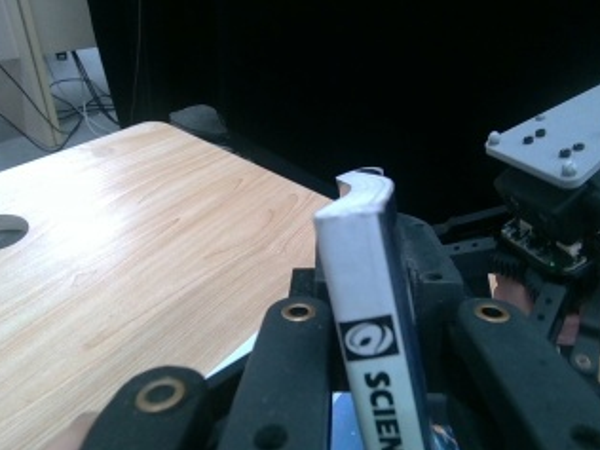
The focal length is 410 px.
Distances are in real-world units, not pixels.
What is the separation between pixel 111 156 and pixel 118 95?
1.06 metres

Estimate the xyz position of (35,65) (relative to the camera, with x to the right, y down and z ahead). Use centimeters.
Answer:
(-86.8, -52.5, 141.2)

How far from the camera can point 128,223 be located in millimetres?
399

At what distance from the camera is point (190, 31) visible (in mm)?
1412

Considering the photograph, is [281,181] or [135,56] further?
[135,56]

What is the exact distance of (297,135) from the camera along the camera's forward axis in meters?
1.40

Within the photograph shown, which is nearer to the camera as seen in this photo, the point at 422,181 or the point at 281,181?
the point at 281,181

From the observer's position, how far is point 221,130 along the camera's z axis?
1637 millimetres

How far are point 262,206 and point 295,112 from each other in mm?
989

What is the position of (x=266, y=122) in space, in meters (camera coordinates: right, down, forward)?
(-0.115, -0.365, 1.480)

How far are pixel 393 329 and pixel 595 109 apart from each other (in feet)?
0.65

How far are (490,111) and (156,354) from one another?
3.025 ft

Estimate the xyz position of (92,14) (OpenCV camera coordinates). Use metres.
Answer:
(-0.601, -0.613, 1.235)

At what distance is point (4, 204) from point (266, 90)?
1118mm

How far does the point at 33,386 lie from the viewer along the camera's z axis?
26.9 centimetres

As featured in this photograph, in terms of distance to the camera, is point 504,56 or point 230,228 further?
point 504,56

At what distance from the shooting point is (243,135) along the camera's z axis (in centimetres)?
159.6

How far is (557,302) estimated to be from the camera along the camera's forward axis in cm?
18.0

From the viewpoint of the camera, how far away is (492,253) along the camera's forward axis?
0.23m

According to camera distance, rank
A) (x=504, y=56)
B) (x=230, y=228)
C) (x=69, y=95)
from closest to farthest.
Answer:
1. (x=230, y=228)
2. (x=504, y=56)
3. (x=69, y=95)

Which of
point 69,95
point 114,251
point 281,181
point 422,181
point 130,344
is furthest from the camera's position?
point 69,95

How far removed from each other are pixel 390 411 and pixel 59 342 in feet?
0.98

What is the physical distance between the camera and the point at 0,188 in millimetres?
418
